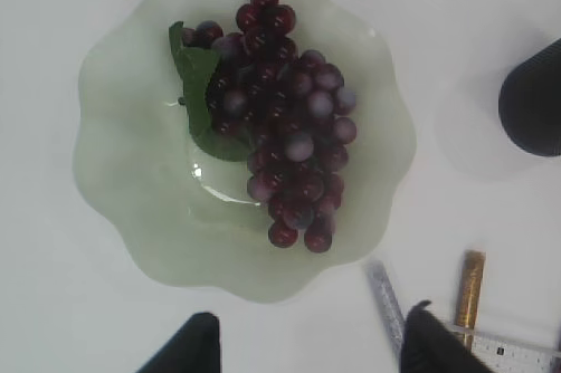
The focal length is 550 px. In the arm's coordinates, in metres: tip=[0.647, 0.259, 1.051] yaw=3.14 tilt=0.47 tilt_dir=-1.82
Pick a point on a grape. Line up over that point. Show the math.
Grape: at (283, 236)
Spot straight below the gripper: (261, 286)
Error right in the picture ≈ 0.013 m
Error up in the picture ≈ 0.032 m
Picture right, in the arm's axes = (cos(yaw), sin(yaw)) = (cos(3.14), sin(3.14)) = (-1.000, 0.002)
Picture up, in the arm's axes = (-sin(yaw), cos(yaw)) = (-0.002, -1.000)
Move = error right · picture right + error up · picture up = 0.013 · (-1.000, 0.002) + 0.032 · (-0.002, -1.000) = (-0.013, -0.032) m
New position = tip + move = (0.647, 0.259) + (-0.013, -0.032) = (0.634, 0.227) m
Length of the move = √((-0.013)² + (-0.032)²) = 0.035 m
Already lined up (within 0.02 m)? 0.035 ≥ 0.02, so no
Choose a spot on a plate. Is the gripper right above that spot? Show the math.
Plate: at (183, 213)
Spot straight below the gripper: (261, 286)
Error right in the picture ≈ -0.053 m
Error up in the picture ≈ 0.049 m
Picture right, in the arm's axes = (cos(yaw), sin(yaw)) = (cos(3.14), sin(3.14)) = (-1.000, 0.002)
Picture up, in the arm's axes = (-sin(yaw), cos(yaw)) = (-0.002, -1.000)
Move = error right · picture right + error up · picture up = -0.053 · (-1.000, 0.002) + 0.049 · (-0.002, -1.000) = (0.053, -0.049) m
New position = tip + move = (0.647, 0.259) + (0.053, -0.049) = (0.700, 0.210) m
Length of the move = √(0.053² + (-0.049)²) = 0.072 m
Lined up (within 0.02 m)? 0.072 ≥ 0.02, so no
